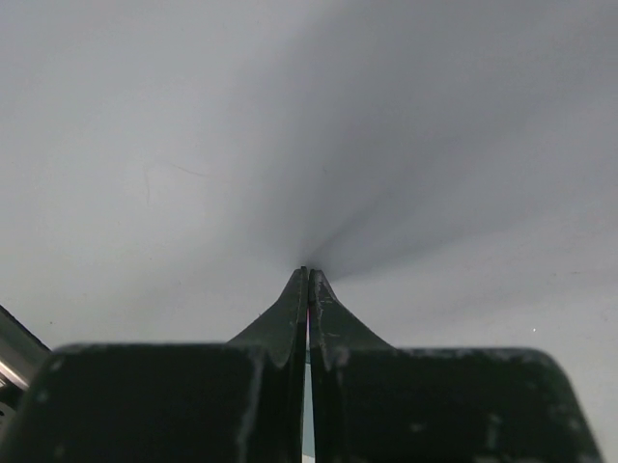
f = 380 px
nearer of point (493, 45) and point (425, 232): point (493, 45)
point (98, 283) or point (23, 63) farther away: point (98, 283)
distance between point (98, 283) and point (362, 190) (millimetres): 133
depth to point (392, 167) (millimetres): 123
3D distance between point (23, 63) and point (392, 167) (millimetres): 132
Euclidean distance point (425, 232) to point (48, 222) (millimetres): 158
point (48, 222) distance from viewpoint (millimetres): 164
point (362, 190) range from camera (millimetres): 129
